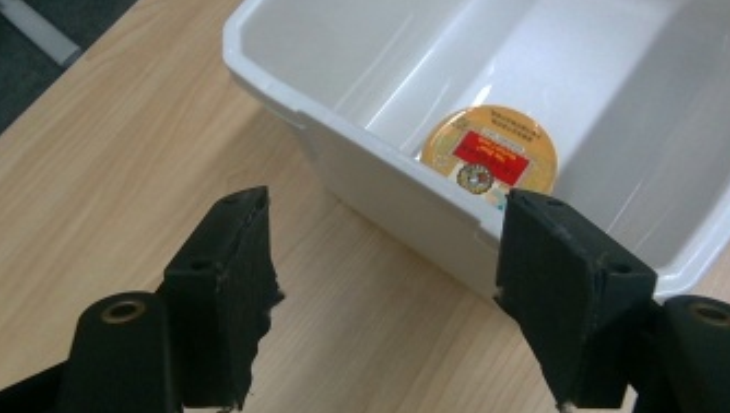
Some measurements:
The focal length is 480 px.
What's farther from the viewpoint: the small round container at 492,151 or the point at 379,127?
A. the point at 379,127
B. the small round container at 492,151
A
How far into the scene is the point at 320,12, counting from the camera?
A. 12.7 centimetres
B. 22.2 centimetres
B
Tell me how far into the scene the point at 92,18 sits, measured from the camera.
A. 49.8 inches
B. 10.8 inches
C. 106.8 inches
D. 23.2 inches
A
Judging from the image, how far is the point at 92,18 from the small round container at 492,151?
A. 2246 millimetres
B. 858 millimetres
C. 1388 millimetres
C
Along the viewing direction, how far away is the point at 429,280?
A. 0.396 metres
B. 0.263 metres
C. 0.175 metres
B
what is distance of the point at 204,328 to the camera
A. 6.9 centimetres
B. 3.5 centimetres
A
